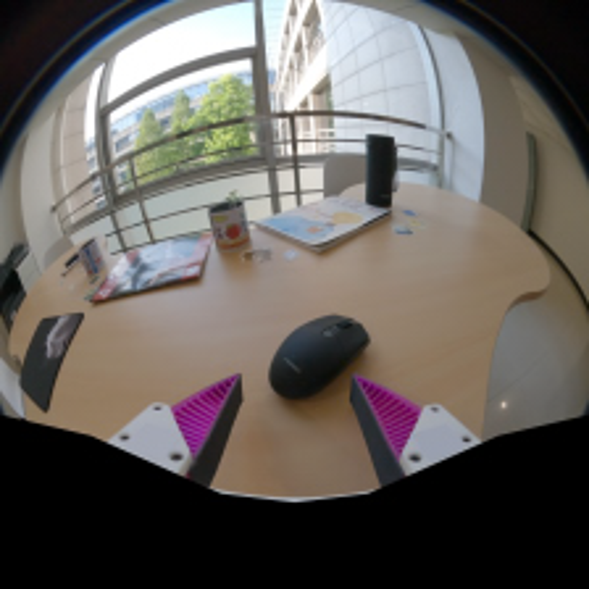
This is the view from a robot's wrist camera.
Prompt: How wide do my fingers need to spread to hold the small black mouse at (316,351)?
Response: 5.3 cm or so.

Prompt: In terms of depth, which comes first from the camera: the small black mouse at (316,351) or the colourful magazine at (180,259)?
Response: Looks like the small black mouse.

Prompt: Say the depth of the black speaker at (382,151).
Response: Roughly 49.0 cm.

